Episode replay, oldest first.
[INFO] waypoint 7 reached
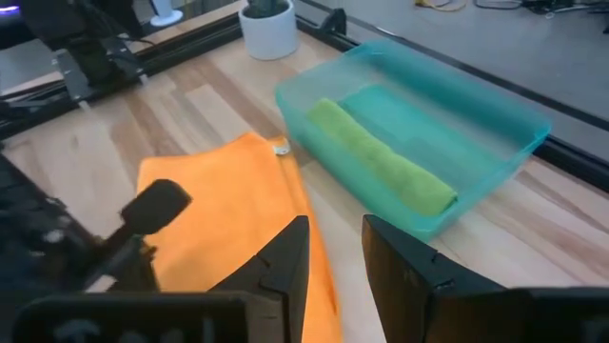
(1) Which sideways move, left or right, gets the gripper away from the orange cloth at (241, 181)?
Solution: right
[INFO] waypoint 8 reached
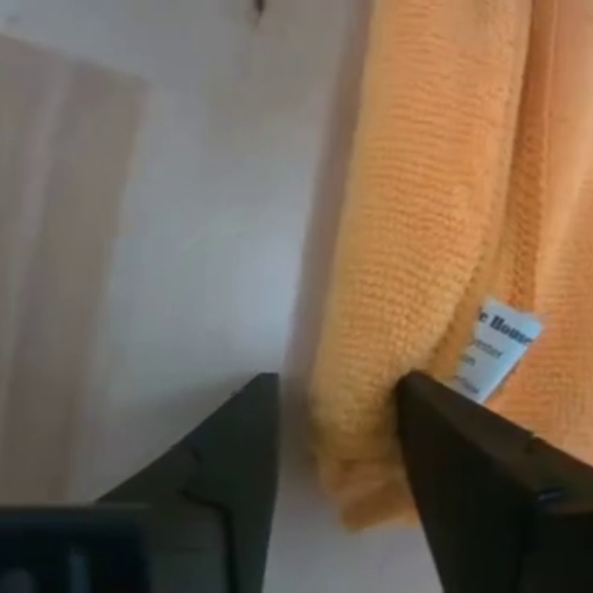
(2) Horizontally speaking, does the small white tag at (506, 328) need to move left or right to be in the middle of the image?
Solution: left
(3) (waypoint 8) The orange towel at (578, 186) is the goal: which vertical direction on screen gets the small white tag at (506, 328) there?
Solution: up
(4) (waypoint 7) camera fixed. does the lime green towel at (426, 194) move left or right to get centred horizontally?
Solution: left
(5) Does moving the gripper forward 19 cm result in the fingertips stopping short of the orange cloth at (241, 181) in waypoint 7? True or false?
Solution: true
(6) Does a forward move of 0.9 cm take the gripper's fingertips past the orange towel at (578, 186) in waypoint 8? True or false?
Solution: false
